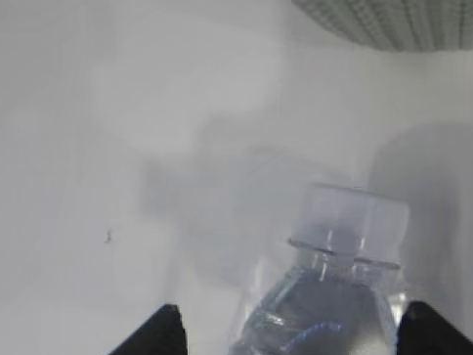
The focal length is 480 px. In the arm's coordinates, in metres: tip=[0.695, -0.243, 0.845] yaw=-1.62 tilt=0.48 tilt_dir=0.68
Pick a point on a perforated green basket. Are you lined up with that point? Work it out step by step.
Perforated green basket: at (405, 33)
Going straight down, the gripper lands at: (328, 281)
Error right in the image: about 0.025 m
Error up in the image: about 0.076 m
Image right, in the arm's axes = (cos(yaw), sin(yaw)) = (cos(-1.62), sin(-1.62)) = (-0.049, -0.999)
Image up, in the arm's axes = (-sin(yaw), cos(yaw)) = (0.999, -0.049)
Move = error right * image right + error up * image up = 0.025 * (-0.049, -0.999) + 0.076 * (0.999, -0.049) = (0.075, -0.029) m
New position = tip + move = (0.695, -0.243) + (0.075, -0.029) = (0.770, -0.272) m
Length of the move = sqrt(0.075^2 + (-0.029)^2) = 0.080 m
Lined up (within 0.02 m)? 0.080 >= 0.02, so no
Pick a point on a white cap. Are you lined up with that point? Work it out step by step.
White cap: at (355, 224)
Going straight down, the gripper lands at: (328, 281)
Error right in the image: about 0.008 m
Error up in the image: about 0.019 m
Image right, in the arm's axes = (cos(yaw), sin(yaw)) = (cos(-1.62), sin(-1.62)) = (-0.049, -0.999)
Image up, in the arm's axes = (-sin(yaw), cos(yaw)) = (0.999, -0.049)
Move = error right * image right + error up * image up = 0.008 * (-0.049, -0.999) + 0.019 * (0.999, -0.049) = (0.019, -0.009) m
New position = tip + move = (0.695, -0.243) + (0.019, -0.009) = (0.714, -0.252) m
Length of the move = sqrt(0.019^2 + (-0.009)^2) = 0.021 m
Lined up (within 0.02 m)? 0.021 >= 0.02, so no
